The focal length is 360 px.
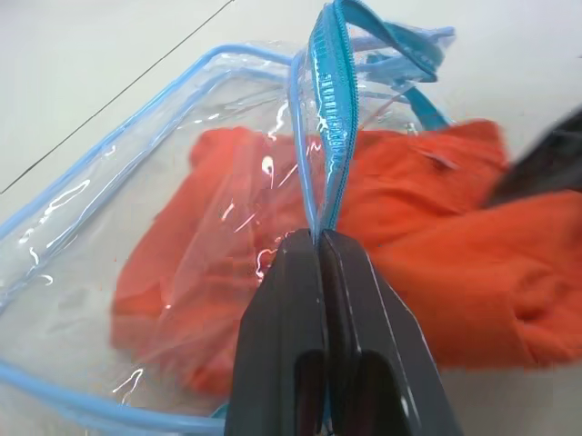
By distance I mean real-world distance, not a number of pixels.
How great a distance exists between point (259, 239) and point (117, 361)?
0.075 metres

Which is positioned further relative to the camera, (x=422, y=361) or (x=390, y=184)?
(x=390, y=184)

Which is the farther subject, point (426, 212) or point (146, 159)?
point (146, 159)

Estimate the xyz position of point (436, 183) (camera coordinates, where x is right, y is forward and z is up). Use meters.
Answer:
(0.057, 0.140, 0.014)

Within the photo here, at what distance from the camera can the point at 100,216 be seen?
0.639 feet

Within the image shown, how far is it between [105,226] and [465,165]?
178 millimetres

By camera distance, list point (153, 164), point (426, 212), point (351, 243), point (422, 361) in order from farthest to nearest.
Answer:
1. point (153, 164)
2. point (426, 212)
3. point (351, 243)
4. point (422, 361)

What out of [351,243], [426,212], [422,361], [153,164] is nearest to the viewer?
[422,361]

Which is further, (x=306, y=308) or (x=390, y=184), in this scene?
(x=390, y=184)

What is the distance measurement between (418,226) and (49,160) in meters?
0.231

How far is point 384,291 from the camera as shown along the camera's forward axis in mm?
69

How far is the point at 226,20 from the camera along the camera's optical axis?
34.3 centimetres

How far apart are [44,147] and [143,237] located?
0.455 ft

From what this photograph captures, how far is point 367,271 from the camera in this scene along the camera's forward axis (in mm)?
73

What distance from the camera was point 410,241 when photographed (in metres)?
0.112

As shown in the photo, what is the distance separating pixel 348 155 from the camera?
9.7 cm

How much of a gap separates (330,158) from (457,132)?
9.5 centimetres

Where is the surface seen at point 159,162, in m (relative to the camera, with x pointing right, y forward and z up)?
(-0.082, 0.223, 0.036)

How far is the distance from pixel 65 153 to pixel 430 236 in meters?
0.234

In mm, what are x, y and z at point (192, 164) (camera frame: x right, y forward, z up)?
(-51, 184, 28)

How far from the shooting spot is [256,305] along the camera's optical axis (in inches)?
2.55

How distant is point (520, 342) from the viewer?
0.267 feet

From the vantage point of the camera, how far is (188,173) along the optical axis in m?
0.213
